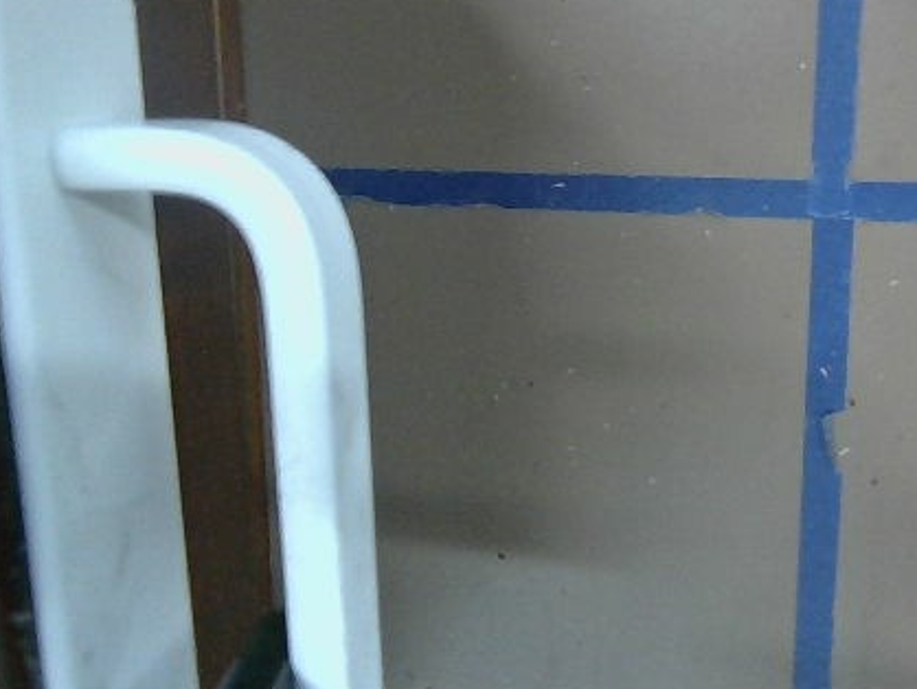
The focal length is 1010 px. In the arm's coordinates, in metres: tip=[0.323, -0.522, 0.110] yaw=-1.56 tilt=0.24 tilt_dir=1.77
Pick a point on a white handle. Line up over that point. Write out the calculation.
White handle: pixel (71, 154)
Spot straight below the gripper: (702, 413)
Gap right in the picture ≈ -0.074 m
Gap up in the picture ≈ 0.076 m
Picture right, in the arm's axes = (cos(yaw), sin(yaw)) = (cos(-1.56), sin(-1.56)) = (0.011, -1.000)
Picture up, in the arm's axes = (-sin(yaw), cos(yaw)) = (1.000, 0.011)
Move = gap right × picture right + gap up × picture up = -0.074 × (0.011, -1.000) + 0.076 × (1.000, 0.011) = (0.075, 0.075) m
Goal = tip + move = (0.323, -0.522) + (0.075, 0.075) = (0.398, -0.447) m
Distance to move = √(0.075² + 0.075²) = 0.106 m
Lined up before moving (within 0.02 m)? 0.106 ≥ 0.02, so no
